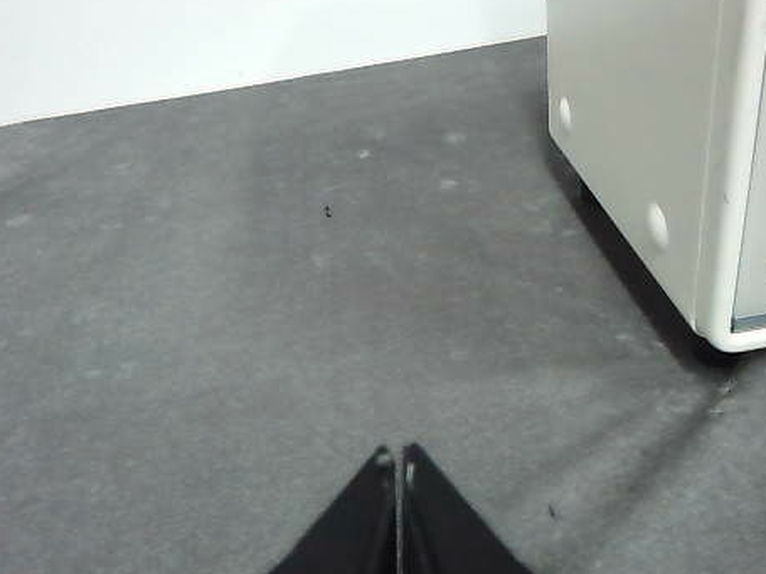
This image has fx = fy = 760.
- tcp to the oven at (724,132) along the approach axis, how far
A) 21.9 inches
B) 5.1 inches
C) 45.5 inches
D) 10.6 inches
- B)
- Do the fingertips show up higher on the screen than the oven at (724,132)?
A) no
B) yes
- A)
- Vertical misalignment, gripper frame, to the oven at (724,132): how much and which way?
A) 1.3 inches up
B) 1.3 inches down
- A)
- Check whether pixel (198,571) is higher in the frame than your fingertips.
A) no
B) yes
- A)
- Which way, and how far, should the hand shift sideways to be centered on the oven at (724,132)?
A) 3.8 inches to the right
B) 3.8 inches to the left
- A)
